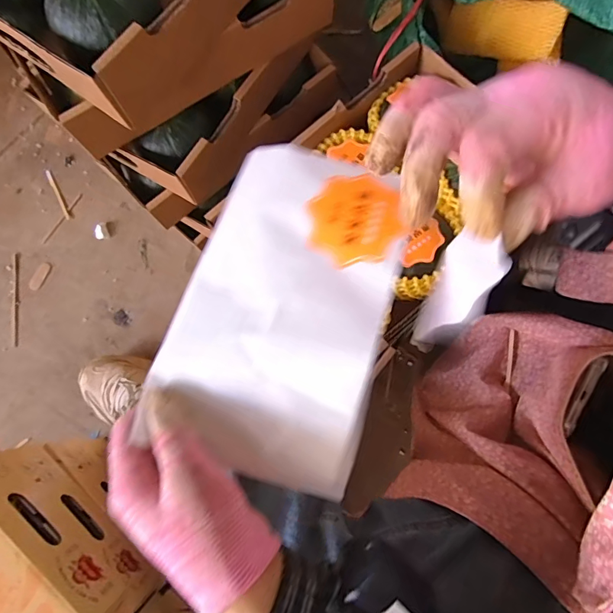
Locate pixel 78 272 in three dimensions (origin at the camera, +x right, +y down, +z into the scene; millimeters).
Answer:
(-371, -55, 702)

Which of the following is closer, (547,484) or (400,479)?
(547,484)

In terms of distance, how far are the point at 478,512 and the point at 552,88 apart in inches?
13.11

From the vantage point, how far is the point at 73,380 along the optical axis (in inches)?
26.53

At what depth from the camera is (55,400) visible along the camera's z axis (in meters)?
0.67

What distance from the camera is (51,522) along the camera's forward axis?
0.42m

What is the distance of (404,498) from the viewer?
40.5 centimetres

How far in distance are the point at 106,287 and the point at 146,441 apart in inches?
20.49

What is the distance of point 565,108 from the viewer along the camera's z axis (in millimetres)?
183

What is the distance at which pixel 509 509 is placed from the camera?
38.0 cm

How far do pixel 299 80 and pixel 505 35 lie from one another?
10.20 inches

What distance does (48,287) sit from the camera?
69.9 centimetres

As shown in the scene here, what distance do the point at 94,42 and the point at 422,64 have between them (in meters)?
0.33

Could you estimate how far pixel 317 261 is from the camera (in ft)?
0.86

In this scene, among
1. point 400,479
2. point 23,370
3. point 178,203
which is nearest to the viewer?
point 400,479

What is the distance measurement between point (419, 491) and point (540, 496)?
0.11 meters

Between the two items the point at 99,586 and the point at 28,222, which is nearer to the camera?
the point at 99,586

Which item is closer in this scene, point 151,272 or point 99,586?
point 99,586

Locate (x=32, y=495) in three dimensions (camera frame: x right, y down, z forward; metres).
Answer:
(-0.275, 0.190, 0.433)

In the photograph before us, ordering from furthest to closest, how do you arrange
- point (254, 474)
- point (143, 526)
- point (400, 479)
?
1. point (400, 479)
2. point (254, 474)
3. point (143, 526)

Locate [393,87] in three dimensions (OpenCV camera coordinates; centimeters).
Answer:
(9.6, -24.3, 47.9)

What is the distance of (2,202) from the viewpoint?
0.72 metres

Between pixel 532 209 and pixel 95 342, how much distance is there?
0.66 metres
